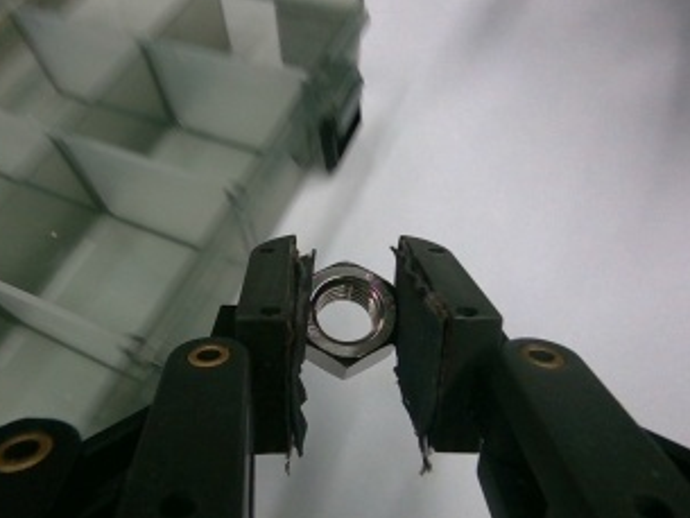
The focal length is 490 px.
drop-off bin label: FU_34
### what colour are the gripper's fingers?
they're black.

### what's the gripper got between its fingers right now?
it's holding a metal hex nut.

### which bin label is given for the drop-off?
FU_34

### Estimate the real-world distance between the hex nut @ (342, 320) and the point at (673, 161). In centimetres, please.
13.8

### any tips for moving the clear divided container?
keep it level and support it from underneath so nothing in it tips out.

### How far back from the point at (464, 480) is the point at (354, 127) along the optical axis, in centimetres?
5.2

